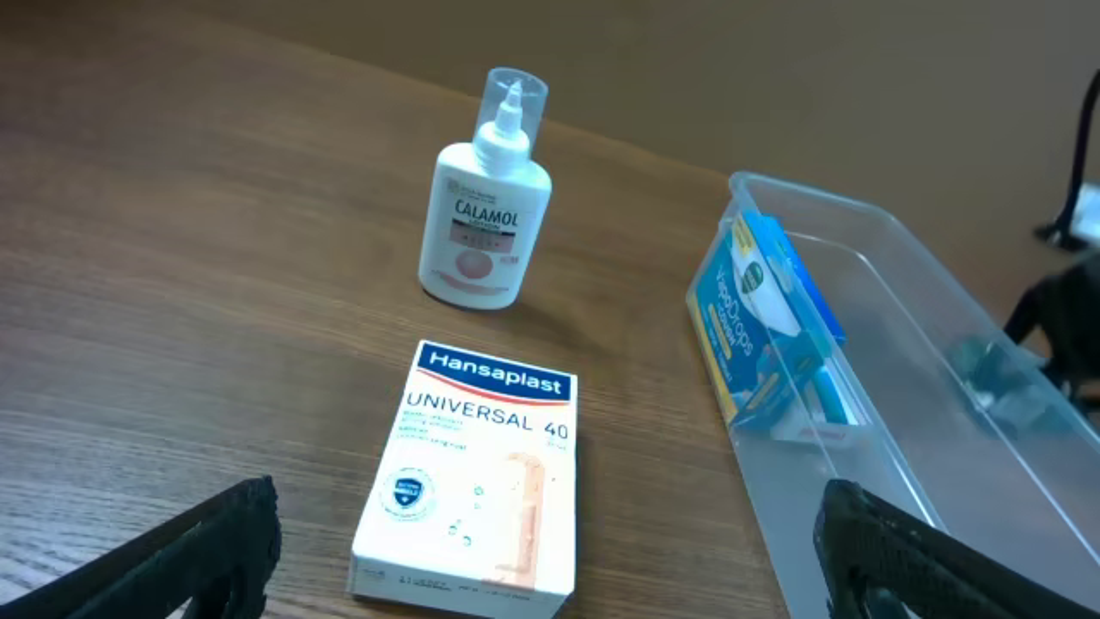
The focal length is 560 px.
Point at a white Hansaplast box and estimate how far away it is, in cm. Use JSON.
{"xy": [464, 547], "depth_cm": 20.3}
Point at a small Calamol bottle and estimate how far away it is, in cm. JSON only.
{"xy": [490, 186], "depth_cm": 28.7}
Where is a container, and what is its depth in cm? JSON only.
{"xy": [975, 447], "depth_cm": 30.4}
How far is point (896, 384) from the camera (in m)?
0.362
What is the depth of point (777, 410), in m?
0.316
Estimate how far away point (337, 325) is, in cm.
31.0
